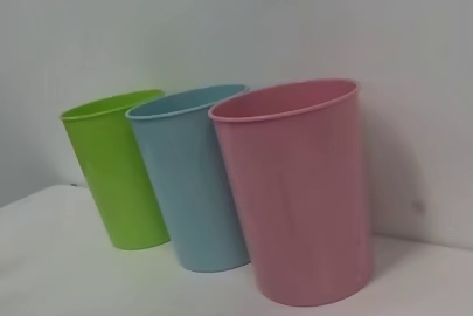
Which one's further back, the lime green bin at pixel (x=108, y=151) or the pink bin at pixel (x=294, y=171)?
lime green bin
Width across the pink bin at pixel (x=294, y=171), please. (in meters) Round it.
0.14
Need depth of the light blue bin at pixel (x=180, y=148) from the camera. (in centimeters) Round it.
55
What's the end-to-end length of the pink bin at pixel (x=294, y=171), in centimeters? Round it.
27
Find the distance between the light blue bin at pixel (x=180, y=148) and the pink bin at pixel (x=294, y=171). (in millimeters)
170
